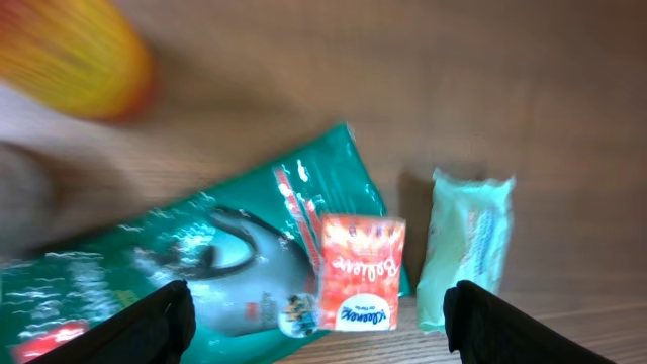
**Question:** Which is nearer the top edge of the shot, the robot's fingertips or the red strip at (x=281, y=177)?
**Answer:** the red strip at (x=281, y=177)

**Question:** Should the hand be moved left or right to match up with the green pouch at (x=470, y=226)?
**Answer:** right

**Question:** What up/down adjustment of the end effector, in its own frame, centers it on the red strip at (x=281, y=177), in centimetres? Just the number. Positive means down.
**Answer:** 2.1

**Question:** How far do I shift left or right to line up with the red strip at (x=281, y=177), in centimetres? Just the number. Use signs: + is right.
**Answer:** -2.8

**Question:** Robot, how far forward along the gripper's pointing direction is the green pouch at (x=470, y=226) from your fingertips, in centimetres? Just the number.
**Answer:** 12.4

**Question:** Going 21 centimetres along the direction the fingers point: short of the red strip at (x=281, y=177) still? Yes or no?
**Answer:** no

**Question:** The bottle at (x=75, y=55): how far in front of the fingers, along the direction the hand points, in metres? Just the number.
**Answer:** 0.060

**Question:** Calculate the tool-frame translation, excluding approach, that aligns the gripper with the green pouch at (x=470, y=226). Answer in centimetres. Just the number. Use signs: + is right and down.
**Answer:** 10.4, 5.8

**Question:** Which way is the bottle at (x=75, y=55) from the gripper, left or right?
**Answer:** left

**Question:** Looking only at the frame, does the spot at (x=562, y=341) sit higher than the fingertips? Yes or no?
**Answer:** no

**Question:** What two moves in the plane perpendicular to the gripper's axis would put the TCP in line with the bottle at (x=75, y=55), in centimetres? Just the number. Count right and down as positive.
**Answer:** -9.3, -6.2

